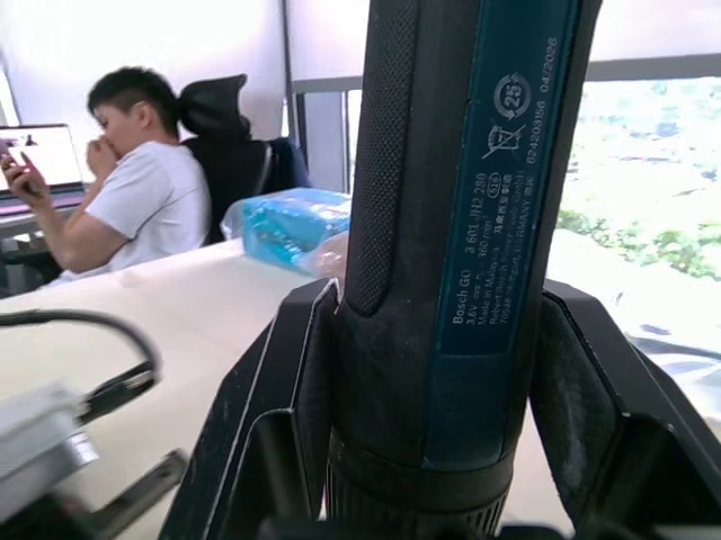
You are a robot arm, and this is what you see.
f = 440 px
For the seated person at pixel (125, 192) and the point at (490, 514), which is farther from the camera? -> The seated person at pixel (125, 192)
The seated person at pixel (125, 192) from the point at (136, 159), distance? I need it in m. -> 0.092 m
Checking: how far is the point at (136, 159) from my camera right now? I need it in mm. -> 1016 mm
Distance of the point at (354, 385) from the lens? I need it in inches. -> 3.0 in
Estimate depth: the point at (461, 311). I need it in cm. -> 6.8 cm
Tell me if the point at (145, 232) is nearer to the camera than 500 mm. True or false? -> False
